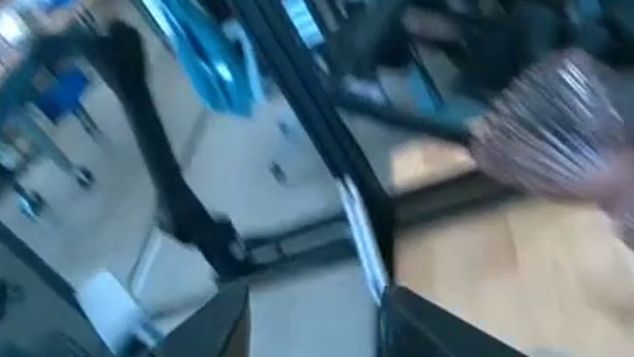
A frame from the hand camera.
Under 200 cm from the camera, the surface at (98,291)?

Yes

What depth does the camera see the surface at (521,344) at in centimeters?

54.1

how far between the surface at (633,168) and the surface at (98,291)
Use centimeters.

107.5

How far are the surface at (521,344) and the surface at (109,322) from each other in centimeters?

77.3

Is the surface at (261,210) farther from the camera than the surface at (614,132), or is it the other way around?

surface at (261,210)

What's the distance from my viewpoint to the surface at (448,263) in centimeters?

66.9

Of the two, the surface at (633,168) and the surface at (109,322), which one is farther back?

surface at (109,322)

